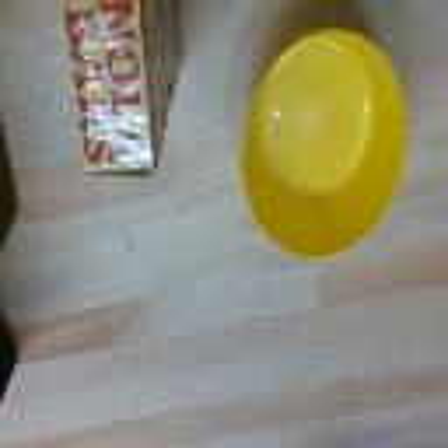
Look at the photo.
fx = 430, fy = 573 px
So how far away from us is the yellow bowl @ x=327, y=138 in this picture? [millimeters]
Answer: approximately 320 millimeters
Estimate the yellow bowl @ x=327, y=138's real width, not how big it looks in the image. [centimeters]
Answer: approximately 10.8 centimeters
